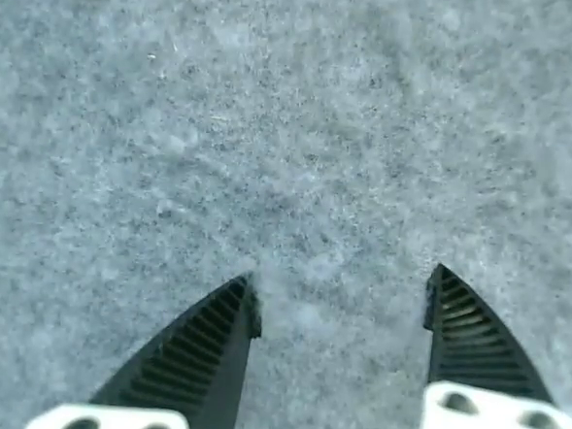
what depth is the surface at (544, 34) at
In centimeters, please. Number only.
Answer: 13.4
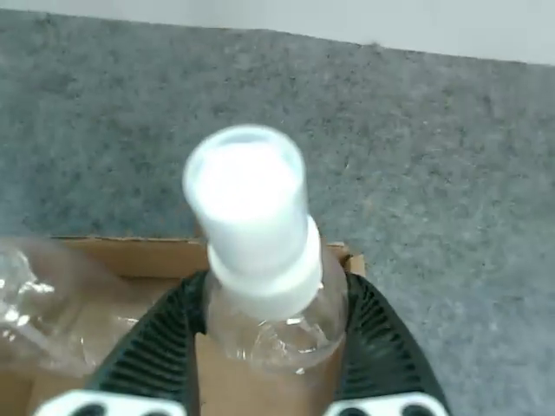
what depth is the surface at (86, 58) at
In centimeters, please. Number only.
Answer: 27.0
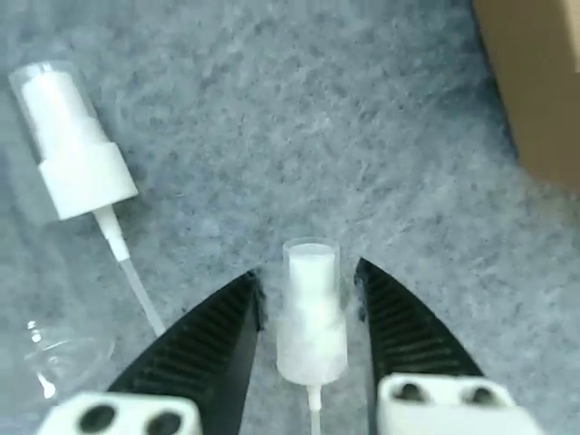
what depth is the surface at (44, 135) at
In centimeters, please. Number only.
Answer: 11.3
